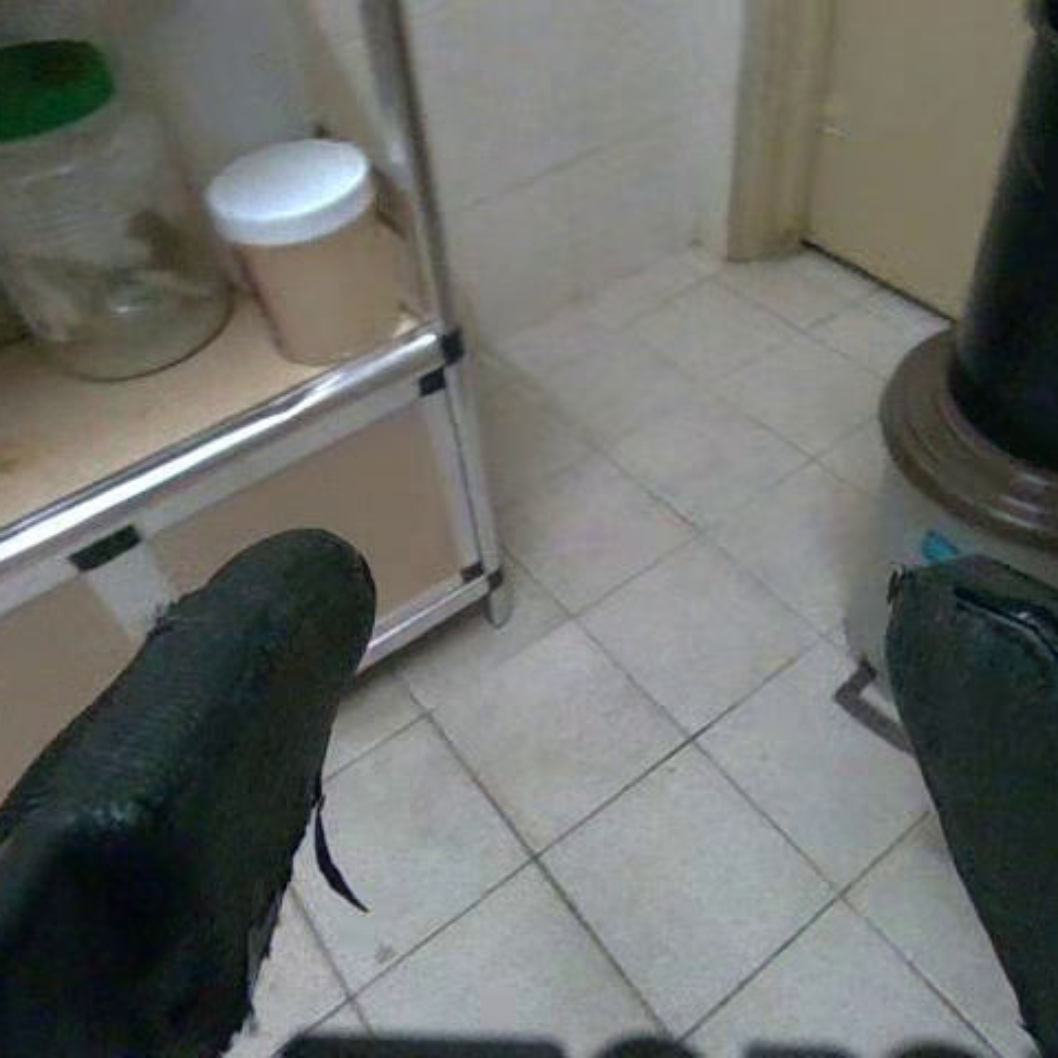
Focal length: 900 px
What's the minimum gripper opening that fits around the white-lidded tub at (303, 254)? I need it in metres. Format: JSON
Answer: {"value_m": 0.102}
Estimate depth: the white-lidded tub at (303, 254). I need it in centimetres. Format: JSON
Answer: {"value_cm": 60.8}
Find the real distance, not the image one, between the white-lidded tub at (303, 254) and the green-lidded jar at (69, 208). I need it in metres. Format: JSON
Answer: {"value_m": 0.154}
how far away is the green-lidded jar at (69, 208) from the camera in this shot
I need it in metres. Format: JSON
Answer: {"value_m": 0.592}
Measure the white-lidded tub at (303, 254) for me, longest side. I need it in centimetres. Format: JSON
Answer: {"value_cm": 15.6}
